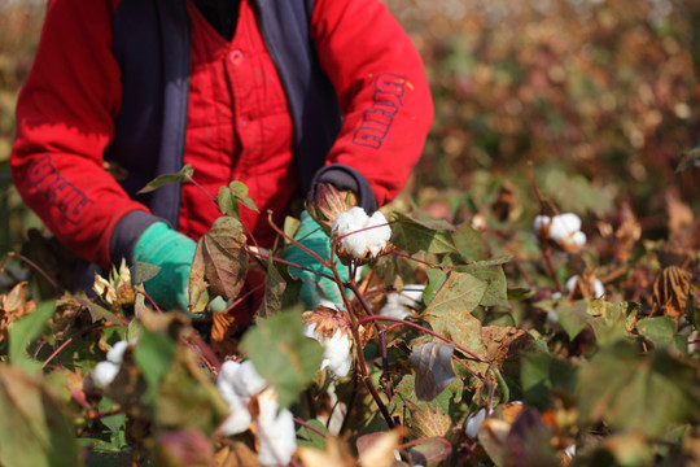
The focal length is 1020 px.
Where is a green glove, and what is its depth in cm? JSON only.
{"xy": [306, 260], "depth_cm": 142.0}
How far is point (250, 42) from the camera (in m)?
1.610
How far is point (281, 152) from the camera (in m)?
1.689
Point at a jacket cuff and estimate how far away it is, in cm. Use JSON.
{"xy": [346, 183], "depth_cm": 144.3}
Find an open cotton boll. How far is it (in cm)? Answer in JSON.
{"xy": [239, 393], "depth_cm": 102.9}
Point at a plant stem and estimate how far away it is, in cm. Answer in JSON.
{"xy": [425, 331], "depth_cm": 120.5}
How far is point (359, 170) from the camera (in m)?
1.493
